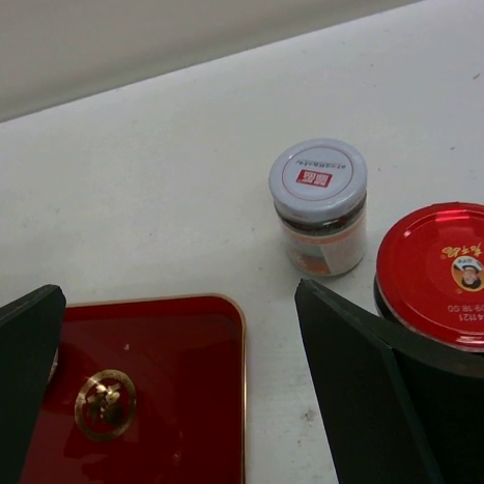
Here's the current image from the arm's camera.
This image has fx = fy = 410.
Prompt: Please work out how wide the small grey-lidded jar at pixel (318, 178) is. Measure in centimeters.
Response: 5.8 cm

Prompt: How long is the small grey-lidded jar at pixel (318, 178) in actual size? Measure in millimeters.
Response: That's around 103 mm.

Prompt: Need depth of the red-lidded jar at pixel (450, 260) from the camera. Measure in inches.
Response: Around 6.6 in.

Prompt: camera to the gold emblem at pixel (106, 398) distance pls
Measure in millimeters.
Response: Roughly 330 mm from the viewpoint.

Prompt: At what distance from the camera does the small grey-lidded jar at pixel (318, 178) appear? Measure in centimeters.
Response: 26.0 cm.

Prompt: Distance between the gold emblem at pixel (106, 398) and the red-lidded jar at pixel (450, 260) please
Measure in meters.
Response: ~0.268 m

